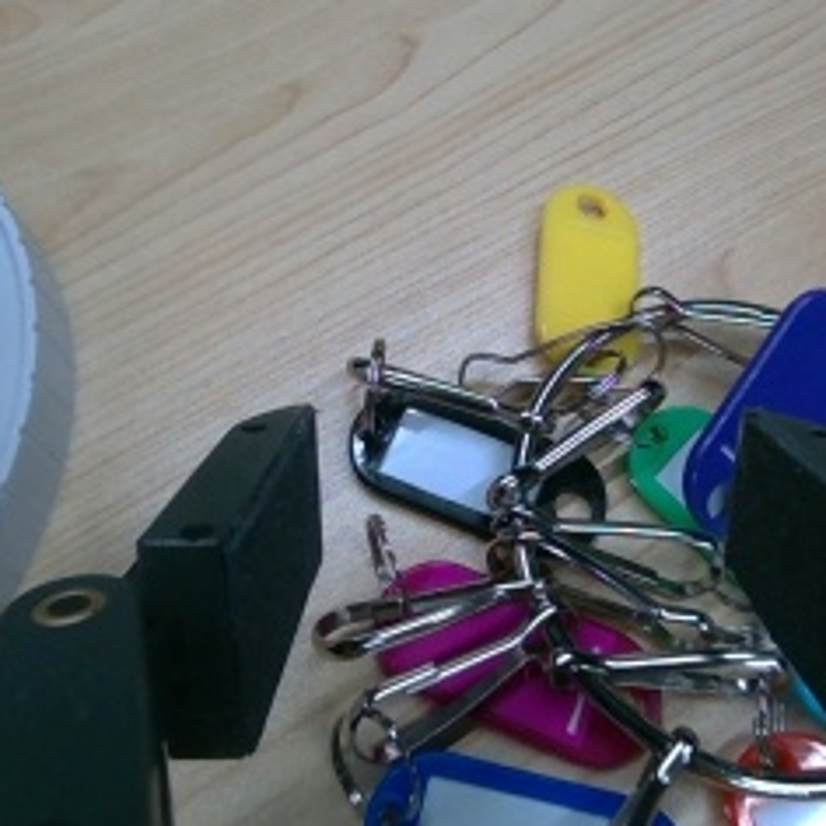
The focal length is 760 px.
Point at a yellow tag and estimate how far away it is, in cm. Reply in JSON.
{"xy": [589, 236], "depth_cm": 16.1}
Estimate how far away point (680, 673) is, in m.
0.117
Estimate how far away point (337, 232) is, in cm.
16.2
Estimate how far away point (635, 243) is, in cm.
16.1
